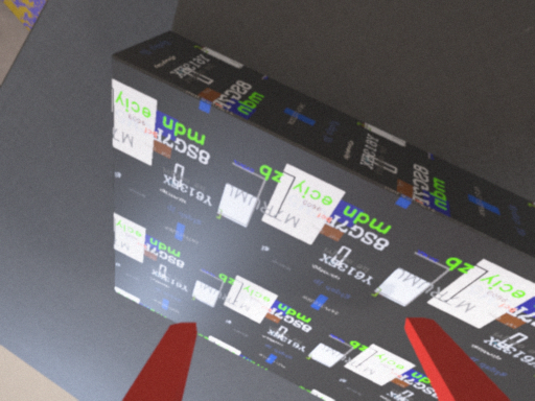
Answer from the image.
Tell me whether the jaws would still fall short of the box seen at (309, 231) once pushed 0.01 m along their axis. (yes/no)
yes
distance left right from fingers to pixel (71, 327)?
left: 24.0 cm
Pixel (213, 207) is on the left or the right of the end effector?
left
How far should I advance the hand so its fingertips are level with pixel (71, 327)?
22.2 cm
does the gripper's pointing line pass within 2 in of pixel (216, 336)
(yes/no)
no
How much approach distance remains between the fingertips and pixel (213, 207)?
3.8 cm
